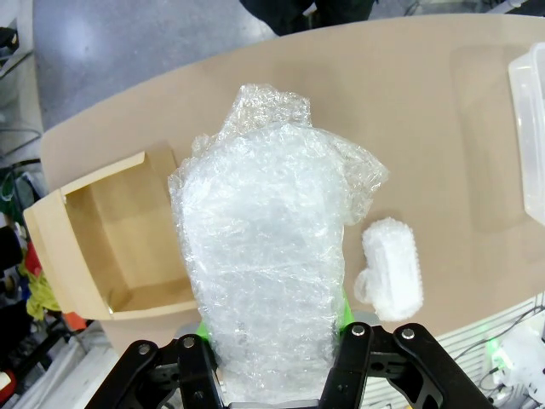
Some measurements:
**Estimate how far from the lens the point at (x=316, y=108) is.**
18in

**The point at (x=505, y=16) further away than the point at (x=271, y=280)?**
Yes

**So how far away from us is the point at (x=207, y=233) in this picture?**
4in

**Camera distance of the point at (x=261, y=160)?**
4in

